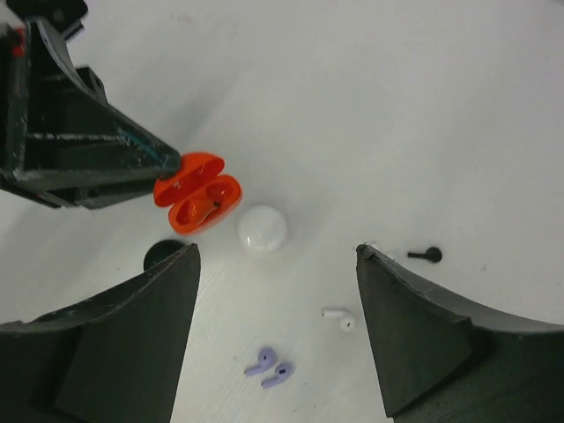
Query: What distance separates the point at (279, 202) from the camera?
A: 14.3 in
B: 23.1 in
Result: A: 14.3 in
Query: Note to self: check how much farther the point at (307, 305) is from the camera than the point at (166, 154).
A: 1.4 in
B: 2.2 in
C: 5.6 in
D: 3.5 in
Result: C: 5.6 in
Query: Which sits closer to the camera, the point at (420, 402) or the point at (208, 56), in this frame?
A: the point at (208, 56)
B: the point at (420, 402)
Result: B: the point at (420, 402)
